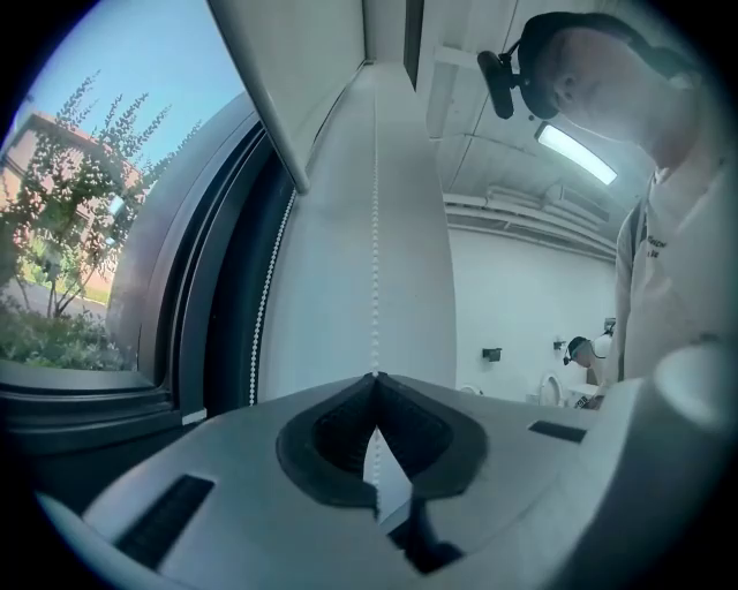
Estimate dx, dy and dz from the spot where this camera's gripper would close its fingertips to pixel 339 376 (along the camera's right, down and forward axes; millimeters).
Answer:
(-41, 35, 65)

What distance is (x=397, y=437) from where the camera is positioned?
0.083 m

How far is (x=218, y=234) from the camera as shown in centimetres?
14.8

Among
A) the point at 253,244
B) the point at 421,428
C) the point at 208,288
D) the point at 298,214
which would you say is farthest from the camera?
the point at 298,214

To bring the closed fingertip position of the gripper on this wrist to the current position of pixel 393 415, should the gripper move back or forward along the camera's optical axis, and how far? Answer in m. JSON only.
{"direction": "back", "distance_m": 0.024}

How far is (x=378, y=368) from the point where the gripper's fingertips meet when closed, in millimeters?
69

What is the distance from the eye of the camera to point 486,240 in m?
1.857

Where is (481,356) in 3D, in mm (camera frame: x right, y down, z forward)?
(1108, 632, 1520)

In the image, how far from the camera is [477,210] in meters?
1.557

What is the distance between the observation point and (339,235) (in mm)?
216

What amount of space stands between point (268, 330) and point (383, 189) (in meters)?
0.246

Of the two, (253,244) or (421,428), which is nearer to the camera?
(421,428)

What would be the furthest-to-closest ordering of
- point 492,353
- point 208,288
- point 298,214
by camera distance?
point 492,353 → point 298,214 → point 208,288

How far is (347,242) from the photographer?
0.213 meters

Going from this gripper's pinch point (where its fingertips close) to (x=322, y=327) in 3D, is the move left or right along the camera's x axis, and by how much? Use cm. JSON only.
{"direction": "left", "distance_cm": 6.2}

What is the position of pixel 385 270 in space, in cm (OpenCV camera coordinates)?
(1.7, -2.7, 20.0)

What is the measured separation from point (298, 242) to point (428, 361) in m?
0.216

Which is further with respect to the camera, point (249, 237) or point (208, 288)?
point (249, 237)

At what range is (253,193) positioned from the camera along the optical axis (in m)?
0.191

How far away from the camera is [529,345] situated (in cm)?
149.3

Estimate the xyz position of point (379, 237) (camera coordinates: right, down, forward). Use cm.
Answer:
(1.1, -7.0, 21.1)

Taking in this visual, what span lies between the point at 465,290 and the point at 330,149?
1817 mm

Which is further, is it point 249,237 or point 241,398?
point 249,237

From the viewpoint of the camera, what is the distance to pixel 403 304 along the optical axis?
0.188m

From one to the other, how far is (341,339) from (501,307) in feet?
6.749

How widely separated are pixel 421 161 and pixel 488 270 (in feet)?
6.458

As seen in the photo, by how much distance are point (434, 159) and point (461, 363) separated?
174.8cm
